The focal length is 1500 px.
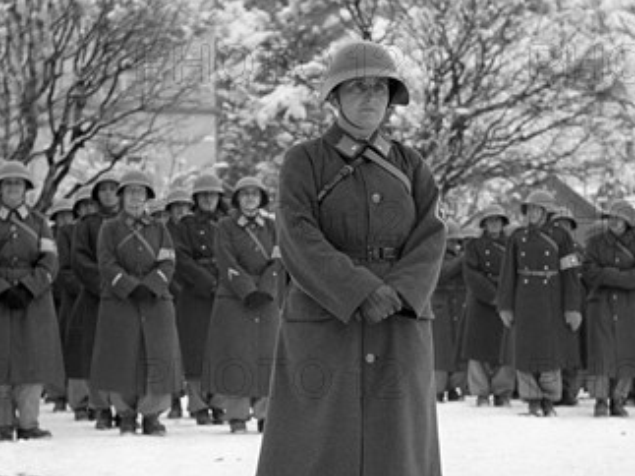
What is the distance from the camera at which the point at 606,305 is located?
15.6m

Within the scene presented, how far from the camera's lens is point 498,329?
53.4 ft

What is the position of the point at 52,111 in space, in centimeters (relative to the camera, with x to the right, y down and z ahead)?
(-450, -215, 2548)

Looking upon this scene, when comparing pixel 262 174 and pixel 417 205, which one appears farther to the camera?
pixel 262 174

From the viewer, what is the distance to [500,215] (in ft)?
55.0

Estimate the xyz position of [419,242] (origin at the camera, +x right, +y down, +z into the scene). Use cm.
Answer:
(42, 2, 608)

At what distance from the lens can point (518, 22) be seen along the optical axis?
27907 mm

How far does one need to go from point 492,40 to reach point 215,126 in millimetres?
7032

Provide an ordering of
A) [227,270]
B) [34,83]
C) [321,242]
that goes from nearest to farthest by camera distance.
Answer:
1. [321,242]
2. [227,270]
3. [34,83]

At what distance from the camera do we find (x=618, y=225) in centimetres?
1545

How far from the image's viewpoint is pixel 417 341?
240 inches

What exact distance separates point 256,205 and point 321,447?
729 cm

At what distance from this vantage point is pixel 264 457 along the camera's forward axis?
19.8ft

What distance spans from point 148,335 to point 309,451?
22.6 ft

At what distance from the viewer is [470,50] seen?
91.2 feet

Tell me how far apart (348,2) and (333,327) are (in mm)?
22193

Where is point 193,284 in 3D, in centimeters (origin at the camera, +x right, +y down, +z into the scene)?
(-117, 44, 1413)

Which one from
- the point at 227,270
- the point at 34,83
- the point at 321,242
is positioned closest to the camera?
the point at 321,242

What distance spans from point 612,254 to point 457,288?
107 inches

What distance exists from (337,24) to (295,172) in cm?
2214

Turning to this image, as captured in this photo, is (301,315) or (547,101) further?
(547,101)

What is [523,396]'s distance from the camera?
48.7 feet

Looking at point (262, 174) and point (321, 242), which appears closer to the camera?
point (321, 242)
